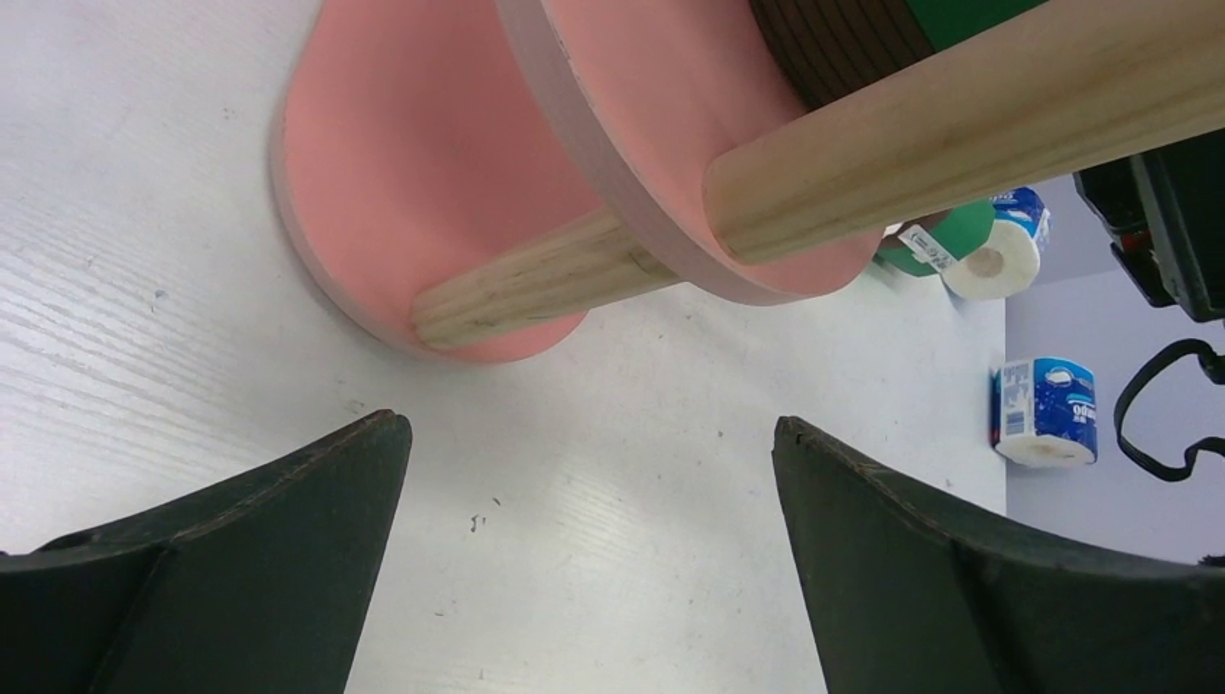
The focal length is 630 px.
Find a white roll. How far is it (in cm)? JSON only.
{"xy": [993, 273], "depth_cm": 73.0}
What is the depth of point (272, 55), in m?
0.28
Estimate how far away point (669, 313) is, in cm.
43.1
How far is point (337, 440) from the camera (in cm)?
11.9
